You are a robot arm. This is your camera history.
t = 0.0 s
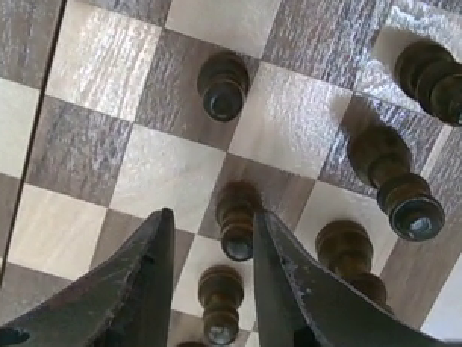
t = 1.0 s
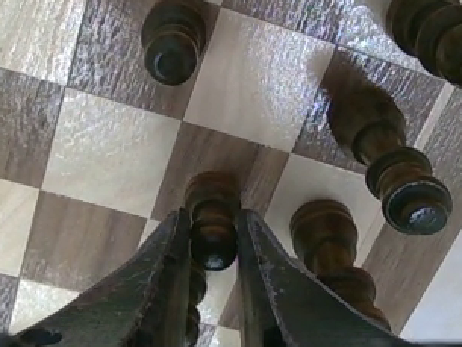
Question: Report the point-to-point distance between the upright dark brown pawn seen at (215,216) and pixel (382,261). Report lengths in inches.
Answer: About 2.2 inches.

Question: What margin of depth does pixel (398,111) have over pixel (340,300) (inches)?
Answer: My estimate is 2.0 inches.

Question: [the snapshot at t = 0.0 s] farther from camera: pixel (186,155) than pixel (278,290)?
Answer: yes

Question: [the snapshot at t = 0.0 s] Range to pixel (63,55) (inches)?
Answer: I'd estimate 6.8 inches.

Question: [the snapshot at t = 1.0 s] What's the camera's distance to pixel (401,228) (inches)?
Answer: About 4.5 inches.

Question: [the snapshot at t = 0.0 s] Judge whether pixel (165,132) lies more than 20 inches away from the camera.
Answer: no

